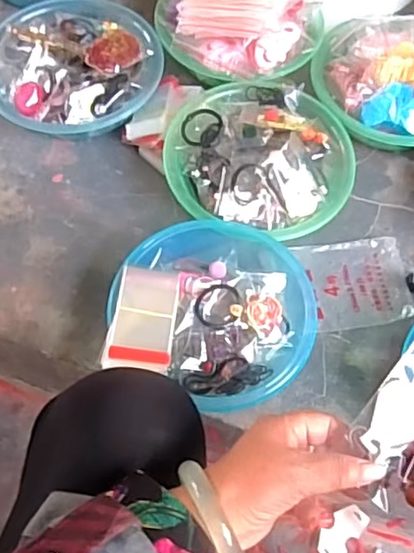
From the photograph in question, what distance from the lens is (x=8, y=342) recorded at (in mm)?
721

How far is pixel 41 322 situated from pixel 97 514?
1.351 ft

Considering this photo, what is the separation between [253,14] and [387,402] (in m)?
0.570

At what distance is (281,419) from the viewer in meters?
0.392

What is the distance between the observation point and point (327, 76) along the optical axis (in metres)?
0.835

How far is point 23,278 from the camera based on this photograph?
2.448 ft

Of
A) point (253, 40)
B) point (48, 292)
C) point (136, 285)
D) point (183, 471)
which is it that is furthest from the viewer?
point (253, 40)

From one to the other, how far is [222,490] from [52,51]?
65.0 centimetres

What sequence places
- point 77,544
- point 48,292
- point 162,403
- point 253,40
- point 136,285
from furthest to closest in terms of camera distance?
point 253,40 > point 48,292 > point 136,285 > point 162,403 > point 77,544

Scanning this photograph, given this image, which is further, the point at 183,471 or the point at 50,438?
the point at 50,438

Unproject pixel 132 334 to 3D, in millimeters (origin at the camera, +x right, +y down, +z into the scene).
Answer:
(-77, 61, 630)

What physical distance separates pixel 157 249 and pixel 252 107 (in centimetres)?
25.2

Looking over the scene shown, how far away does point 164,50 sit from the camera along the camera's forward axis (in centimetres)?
84.5

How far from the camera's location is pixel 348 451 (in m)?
0.400

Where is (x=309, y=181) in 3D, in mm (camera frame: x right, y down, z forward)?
(129, -117, 746)

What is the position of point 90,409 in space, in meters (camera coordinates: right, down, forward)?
(-0.085, 0.098, 0.438)

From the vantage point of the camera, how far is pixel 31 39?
817 millimetres

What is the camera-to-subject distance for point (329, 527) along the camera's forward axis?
2.564ft

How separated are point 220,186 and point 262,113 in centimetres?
12.8

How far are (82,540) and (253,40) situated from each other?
671 mm

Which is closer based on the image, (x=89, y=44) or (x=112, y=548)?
(x=112, y=548)

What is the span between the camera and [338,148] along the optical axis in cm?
76.9

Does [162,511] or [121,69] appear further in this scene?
[121,69]
